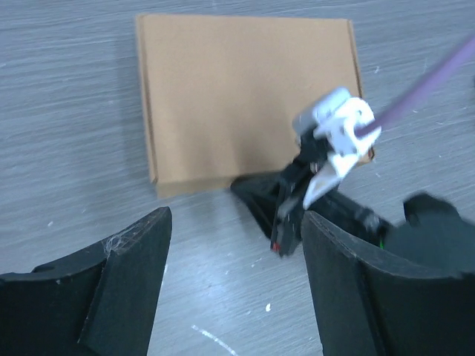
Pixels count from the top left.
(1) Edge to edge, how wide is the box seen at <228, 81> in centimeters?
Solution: approximately 17.7 centimetres
